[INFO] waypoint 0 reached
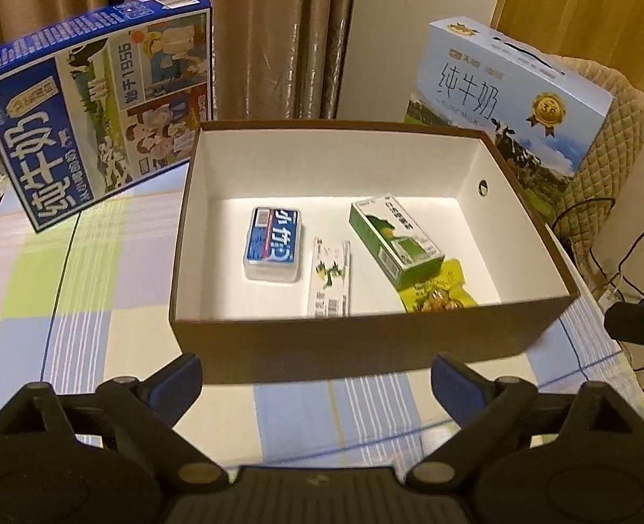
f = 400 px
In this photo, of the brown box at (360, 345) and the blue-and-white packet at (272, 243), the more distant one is the blue-and-white packet.
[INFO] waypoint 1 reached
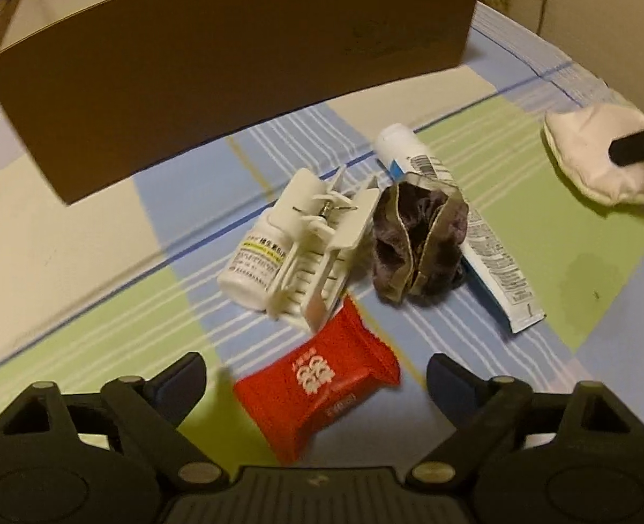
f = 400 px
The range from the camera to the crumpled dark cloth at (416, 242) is 168mm.
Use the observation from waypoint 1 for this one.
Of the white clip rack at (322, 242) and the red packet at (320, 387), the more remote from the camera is the white clip rack.
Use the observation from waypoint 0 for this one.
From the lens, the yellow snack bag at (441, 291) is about 418mm away.
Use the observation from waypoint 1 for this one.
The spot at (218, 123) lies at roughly 247mm from the camera.
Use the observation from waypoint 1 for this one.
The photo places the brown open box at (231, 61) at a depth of 212mm.
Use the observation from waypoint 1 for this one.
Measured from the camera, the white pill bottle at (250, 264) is 181mm away.
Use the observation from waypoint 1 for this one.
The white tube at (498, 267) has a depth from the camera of 191mm.
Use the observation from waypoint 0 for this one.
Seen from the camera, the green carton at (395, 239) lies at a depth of 430mm.
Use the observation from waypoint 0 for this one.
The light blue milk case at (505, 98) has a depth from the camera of 466mm.
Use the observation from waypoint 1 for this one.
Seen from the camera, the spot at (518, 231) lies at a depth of 223mm.
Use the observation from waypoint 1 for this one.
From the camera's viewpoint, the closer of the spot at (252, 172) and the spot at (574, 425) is the spot at (574, 425).
